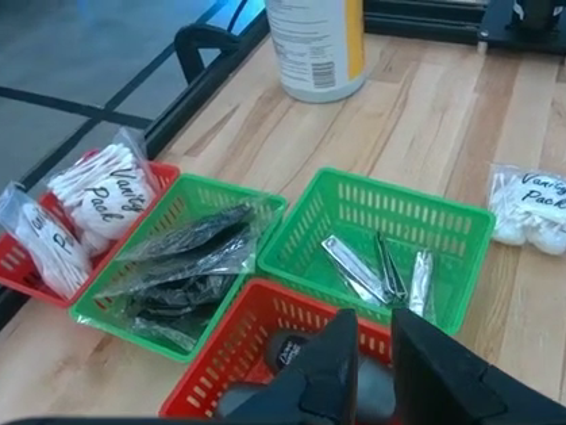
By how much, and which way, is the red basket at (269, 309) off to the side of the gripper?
6.3 centimeters left
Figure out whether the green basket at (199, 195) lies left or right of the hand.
Left
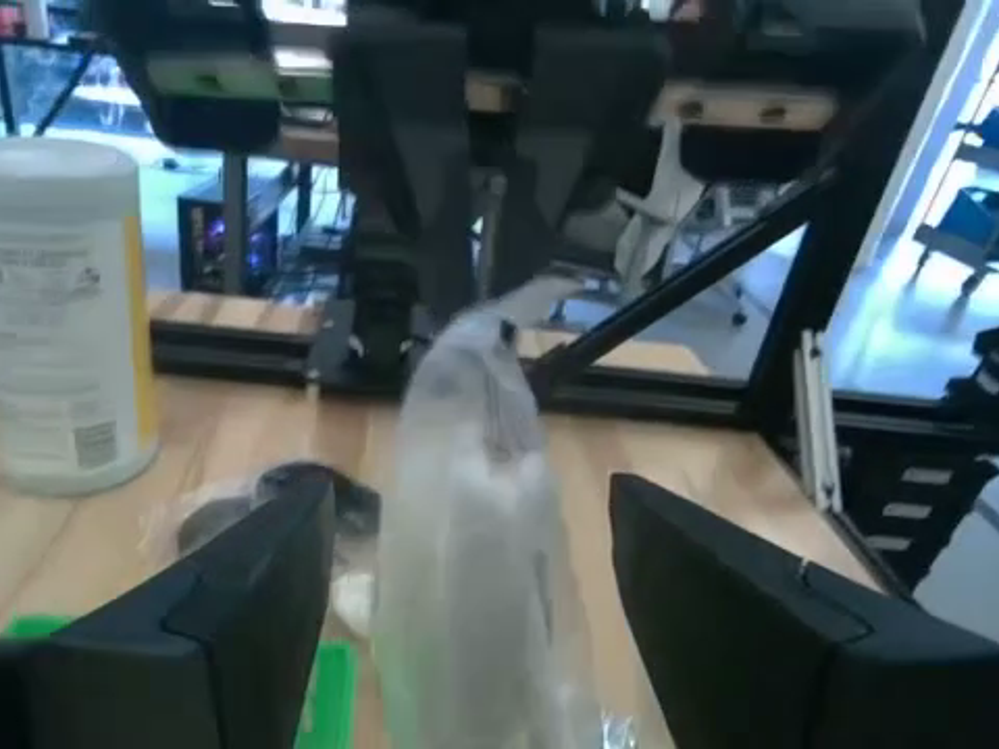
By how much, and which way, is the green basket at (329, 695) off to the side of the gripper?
5.1 centimeters left
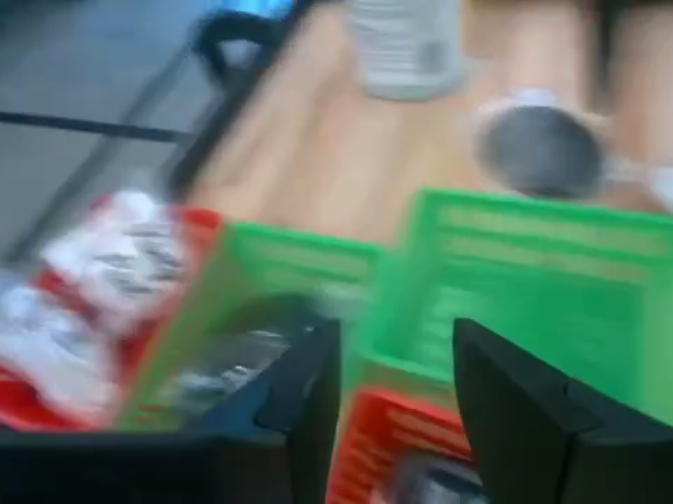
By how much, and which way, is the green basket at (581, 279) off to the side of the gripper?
12.4 centimeters right
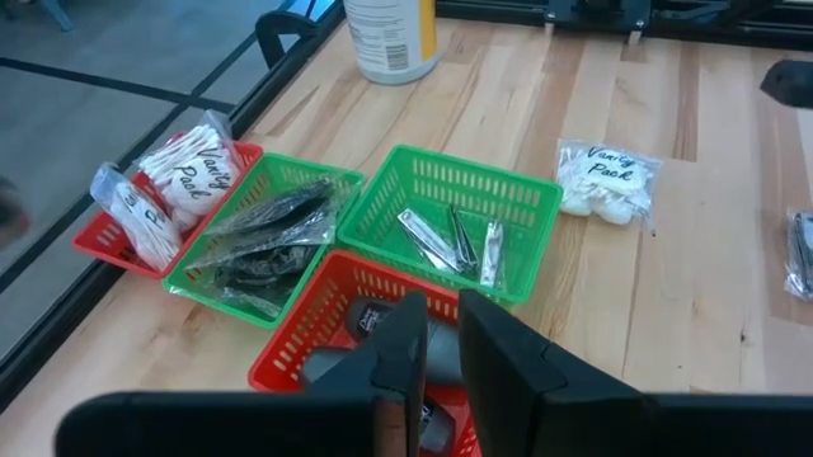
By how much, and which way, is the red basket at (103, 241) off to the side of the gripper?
29.3 centimeters left
